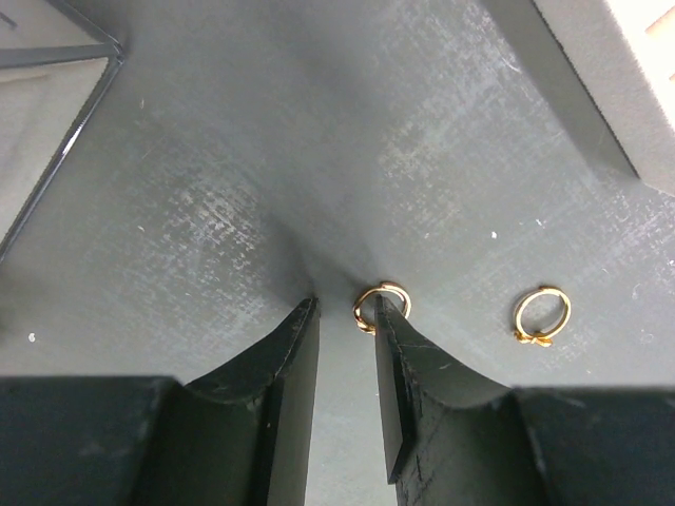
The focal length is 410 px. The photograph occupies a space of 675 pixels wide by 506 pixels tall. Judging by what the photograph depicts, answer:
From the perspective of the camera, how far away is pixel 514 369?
0.571 feet

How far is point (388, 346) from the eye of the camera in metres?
0.100

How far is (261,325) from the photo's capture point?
153mm

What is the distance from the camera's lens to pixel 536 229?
14.3cm

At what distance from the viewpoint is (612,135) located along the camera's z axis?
0.424ft

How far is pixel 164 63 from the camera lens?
11.0 cm

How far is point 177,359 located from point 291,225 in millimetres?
73

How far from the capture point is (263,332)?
0.155 metres

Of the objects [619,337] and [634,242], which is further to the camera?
[619,337]

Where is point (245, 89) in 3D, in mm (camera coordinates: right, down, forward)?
(-27, -46, 115)

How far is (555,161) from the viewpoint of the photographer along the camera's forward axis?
132mm

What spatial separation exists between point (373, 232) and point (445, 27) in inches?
2.50

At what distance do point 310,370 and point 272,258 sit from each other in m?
0.042

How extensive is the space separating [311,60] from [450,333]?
11.0 cm

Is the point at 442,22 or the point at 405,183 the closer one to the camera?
the point at 442,22

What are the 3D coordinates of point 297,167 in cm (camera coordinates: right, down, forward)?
(-1.4, -2.7, 12.7)
